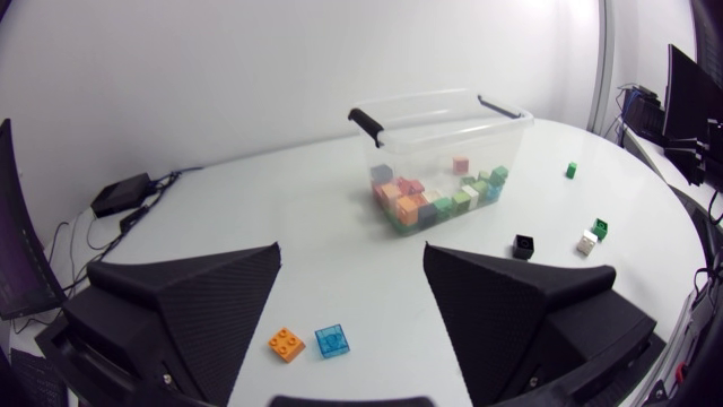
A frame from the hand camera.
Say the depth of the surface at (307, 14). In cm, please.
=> Roughly 55.2 cm from the viewpoint.
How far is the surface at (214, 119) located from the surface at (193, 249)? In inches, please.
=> Somewhere around 15.8 in.
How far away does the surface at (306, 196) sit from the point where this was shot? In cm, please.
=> Roughly 52.8 cm from the viewpoint.
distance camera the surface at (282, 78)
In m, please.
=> Somewhere near 0.636 m.
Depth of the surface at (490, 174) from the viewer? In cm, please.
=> Maybe 38.7 cm.
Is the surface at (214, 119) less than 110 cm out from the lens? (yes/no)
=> Yes.
